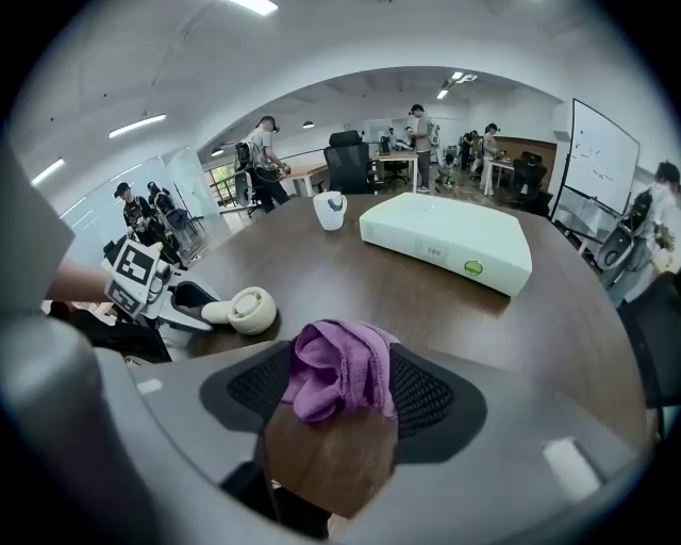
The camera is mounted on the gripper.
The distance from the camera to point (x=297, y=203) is 72.5 centimeters.
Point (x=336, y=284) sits 27.9 centimeters from the camera.
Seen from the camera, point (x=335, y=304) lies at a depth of 24.5 centimeters.
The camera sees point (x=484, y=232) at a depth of 22.7 centimeters.
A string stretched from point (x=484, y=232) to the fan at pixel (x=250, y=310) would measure 40.6 centimeters.
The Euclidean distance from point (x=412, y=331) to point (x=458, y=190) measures 395.9 centimeters.
